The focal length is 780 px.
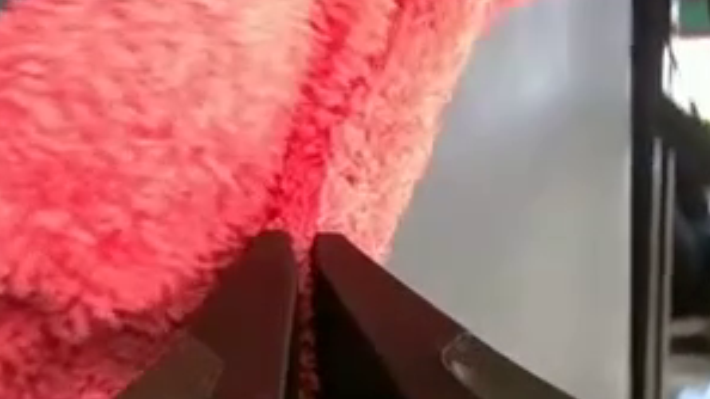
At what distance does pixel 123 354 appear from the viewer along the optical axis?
0.322 ft

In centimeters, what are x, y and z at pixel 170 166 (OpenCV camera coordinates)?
(-2.5, -0.5, 10.4)

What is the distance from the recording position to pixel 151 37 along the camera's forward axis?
0.106 metres

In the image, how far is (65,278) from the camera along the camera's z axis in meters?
0.092

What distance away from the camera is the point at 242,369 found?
0.068 metres

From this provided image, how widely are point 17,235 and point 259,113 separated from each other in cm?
4.0

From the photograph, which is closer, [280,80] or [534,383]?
[534,383]

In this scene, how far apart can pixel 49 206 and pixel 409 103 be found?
0.205 ft

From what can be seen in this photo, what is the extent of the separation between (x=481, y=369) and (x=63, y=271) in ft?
0.169

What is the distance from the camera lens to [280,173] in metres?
0.116

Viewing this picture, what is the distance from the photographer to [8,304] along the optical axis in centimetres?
9.1

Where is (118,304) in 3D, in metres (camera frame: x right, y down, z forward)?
(-0.030, 0.013, 0.096)

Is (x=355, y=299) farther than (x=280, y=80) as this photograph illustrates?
No

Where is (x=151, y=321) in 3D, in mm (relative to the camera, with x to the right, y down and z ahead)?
(-27, 16, 99)

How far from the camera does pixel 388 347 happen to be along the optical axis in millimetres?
73

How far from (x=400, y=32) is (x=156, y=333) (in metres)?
0.066

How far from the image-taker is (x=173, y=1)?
0.109 m

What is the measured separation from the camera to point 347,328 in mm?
82

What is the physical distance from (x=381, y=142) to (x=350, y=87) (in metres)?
0.010
